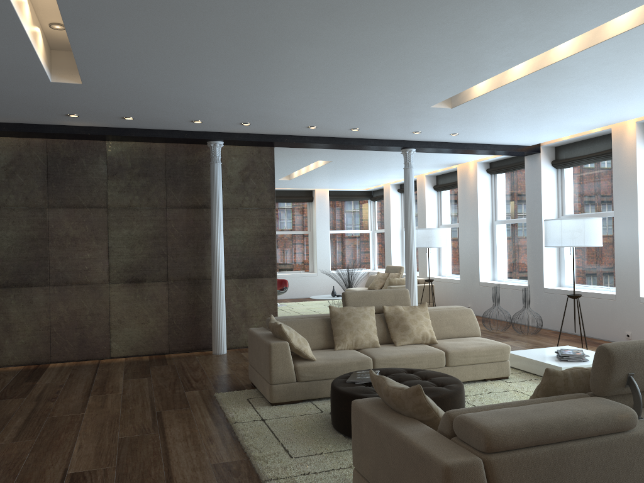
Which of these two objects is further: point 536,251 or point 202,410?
point 536,251

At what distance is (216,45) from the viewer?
4.27 m

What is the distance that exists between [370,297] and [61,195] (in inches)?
168

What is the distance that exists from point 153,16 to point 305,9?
3.32 ft

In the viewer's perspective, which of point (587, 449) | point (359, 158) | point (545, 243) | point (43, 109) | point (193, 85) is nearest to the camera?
point (587, 449)

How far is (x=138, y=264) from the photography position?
7.53 meters

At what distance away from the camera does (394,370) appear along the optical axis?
4.78 m

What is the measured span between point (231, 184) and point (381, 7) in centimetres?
468

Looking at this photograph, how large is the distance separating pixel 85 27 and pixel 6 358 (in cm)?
491

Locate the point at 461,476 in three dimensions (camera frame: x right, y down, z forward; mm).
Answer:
(547, 922, 2190)

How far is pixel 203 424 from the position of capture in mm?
4572

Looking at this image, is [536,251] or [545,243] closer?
[545,243]

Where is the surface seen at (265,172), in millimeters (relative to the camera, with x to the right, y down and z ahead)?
(-827, -1001, 8108)

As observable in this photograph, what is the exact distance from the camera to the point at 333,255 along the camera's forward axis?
16.0 m

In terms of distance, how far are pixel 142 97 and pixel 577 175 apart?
6.73 meters

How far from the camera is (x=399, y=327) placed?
19.2 feet

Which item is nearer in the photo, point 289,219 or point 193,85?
point 193,85

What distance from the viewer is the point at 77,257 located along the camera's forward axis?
729cm

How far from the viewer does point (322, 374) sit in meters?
5.12

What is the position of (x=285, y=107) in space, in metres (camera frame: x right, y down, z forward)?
(-0.41, -1.50, 6.24)

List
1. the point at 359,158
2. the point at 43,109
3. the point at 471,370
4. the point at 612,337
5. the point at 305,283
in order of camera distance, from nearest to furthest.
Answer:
the point at 471,370 → the point at 43,109 → the point at 612,337 → the point at 359,158 → the point at 305,283

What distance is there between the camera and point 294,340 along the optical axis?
16.8 feet

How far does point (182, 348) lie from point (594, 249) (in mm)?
6308
